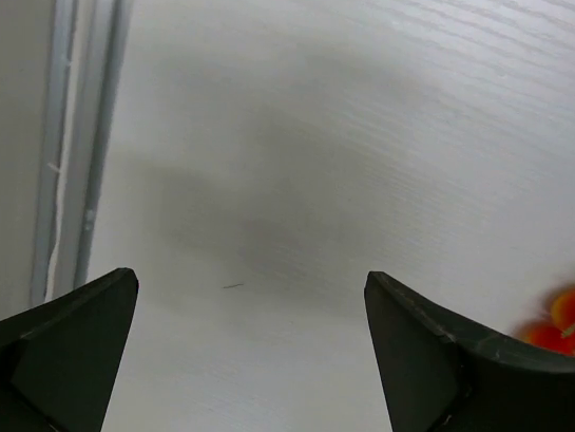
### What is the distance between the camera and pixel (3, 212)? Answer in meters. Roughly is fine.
The depth is 0.24 m.

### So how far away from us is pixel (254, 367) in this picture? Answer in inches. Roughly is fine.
Roughly 10 in from the viewpoint.

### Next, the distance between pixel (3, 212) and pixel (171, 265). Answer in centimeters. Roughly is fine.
About 11 cm.

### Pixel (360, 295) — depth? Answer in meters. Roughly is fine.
0.23 m or so.

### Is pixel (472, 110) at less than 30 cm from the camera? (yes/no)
Yes

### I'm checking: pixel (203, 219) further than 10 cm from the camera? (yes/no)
Yes

